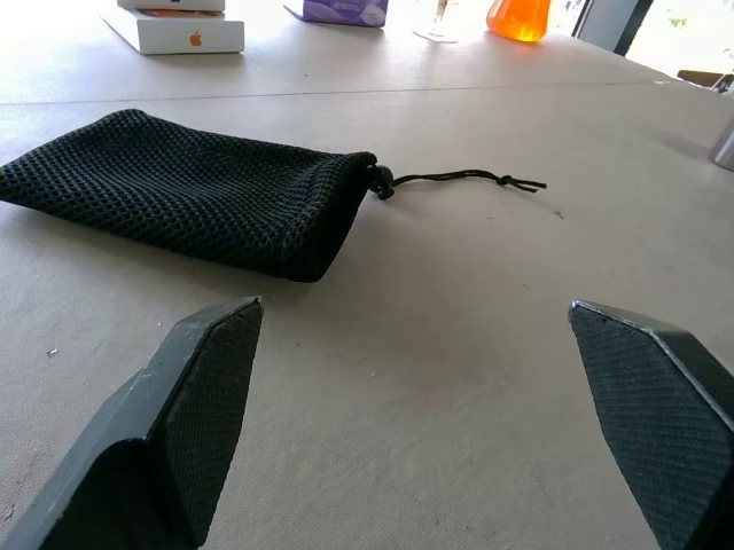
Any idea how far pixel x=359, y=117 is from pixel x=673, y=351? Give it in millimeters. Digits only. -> 298
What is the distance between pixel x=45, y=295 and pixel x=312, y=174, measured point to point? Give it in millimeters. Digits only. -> 120
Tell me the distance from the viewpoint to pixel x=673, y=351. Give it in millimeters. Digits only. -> 71
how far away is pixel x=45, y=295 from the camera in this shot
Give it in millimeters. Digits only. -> 162
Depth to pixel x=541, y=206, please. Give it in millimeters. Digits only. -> 278
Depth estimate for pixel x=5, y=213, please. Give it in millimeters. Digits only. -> 191
